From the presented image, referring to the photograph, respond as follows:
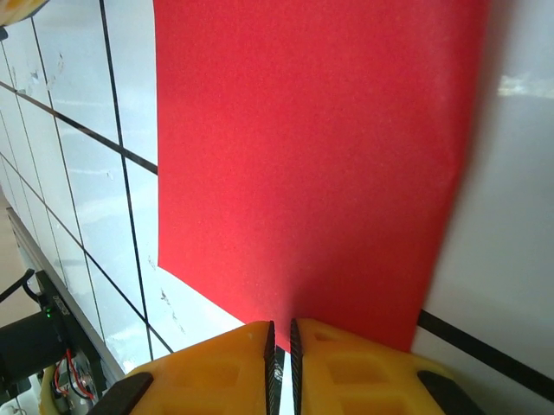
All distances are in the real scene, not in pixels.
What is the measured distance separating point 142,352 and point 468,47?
235 mm

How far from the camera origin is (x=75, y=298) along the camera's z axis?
0.340m

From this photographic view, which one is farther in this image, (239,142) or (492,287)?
(239,142)

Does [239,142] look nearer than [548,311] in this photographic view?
No

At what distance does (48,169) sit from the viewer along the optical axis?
268 mm

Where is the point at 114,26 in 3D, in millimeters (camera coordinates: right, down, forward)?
(-58, -67, 122)

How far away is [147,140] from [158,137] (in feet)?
0.036

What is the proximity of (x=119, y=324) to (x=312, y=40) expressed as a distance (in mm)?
241

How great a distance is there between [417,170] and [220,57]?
5.7cm

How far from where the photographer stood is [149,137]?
127 mm

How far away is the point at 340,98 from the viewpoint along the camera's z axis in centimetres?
6.6

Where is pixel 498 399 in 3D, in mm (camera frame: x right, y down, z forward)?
(40, 34, 61)

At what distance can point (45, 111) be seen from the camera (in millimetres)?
223

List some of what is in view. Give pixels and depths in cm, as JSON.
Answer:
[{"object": "red sheet", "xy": [303, 156], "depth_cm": 7.6}]

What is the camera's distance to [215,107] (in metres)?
0.093

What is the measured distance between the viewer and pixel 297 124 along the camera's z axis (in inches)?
2.95

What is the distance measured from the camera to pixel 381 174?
6.4cm

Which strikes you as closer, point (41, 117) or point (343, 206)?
point (343, 206)
